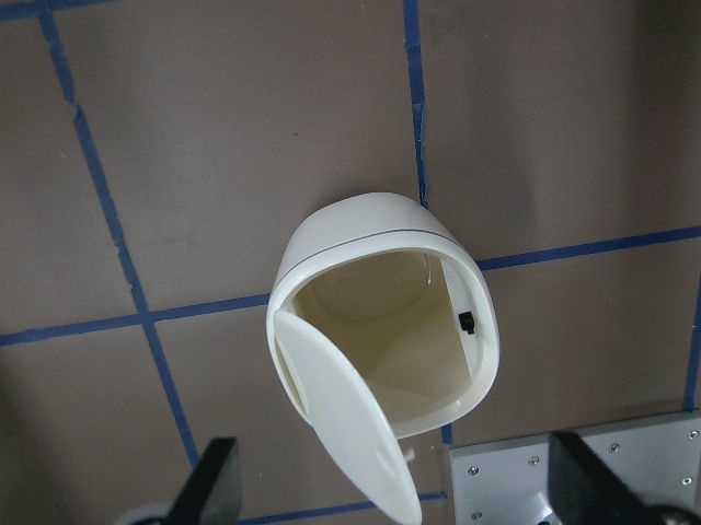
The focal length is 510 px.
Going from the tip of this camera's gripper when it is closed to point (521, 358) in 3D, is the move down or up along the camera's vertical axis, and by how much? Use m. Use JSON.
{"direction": "down", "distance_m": 0.031}

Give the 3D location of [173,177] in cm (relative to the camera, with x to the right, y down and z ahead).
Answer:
(-13.8, -6.1, 38.1)

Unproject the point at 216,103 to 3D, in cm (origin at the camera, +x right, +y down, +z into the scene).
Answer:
(-10.1, -11.2, 36.3)

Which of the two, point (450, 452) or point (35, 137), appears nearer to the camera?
point (35, 137)

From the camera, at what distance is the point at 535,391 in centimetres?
47.9

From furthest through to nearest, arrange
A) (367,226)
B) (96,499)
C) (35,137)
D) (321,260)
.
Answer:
(96,499)
(35,137)
(367,226)
(321,260)

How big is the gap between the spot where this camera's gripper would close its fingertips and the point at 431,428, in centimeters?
16.5

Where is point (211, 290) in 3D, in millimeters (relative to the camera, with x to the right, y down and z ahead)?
(-120, 26, 420)

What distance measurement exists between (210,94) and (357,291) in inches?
7.42

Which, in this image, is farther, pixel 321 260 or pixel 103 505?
pixel 103 505

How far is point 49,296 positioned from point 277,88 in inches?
9.94

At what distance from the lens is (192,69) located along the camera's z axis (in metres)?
0.35

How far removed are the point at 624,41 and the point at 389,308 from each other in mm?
268

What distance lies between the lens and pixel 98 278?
0.41m

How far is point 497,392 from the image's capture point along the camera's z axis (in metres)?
0.48

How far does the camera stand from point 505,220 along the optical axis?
1.352ft

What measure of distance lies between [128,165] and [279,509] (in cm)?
36.5

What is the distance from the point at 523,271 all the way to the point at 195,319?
0.921 feet

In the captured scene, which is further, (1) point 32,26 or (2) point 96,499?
(2) point 96,499

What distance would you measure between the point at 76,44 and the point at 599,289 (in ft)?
1.47

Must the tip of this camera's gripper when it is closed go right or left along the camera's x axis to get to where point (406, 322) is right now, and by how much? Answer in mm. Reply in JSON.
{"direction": "right", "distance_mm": 31}

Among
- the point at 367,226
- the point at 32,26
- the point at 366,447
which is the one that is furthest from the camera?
the point at 32,26

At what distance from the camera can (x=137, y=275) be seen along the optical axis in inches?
16.13

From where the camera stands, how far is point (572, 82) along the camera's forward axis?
1.223ft

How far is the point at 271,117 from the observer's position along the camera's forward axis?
1.212ft

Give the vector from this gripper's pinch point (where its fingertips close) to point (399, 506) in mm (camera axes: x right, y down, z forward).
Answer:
(9, 54, 73)

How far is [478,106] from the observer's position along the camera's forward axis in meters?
0.38
